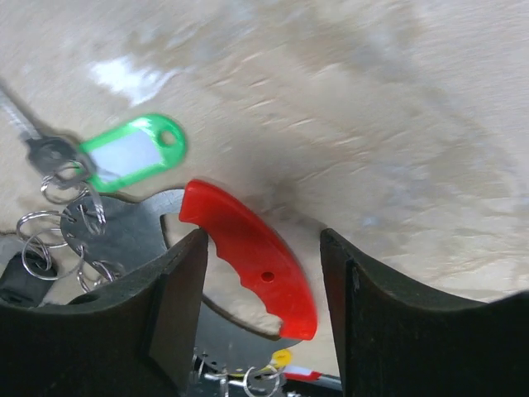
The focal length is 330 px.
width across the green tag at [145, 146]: 1 in.
